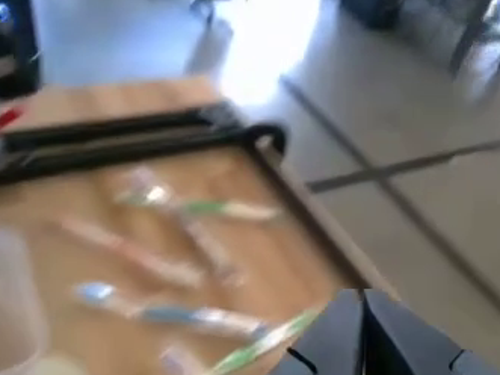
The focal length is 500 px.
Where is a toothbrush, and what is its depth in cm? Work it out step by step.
Location: (222, 322)
Edge pixels: (75, 291), (265, 333)
Size in pixels = sqrt((265 - 75)^2 + (333 - 291)^2) = 195 px
Physical size ≈ 18.4 cm
Depth = focal length * physical size / size in pixels = 500 * 18.4 / 195 = 47.2 cm
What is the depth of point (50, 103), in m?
0.641
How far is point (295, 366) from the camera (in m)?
0.071
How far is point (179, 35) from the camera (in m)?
2.772
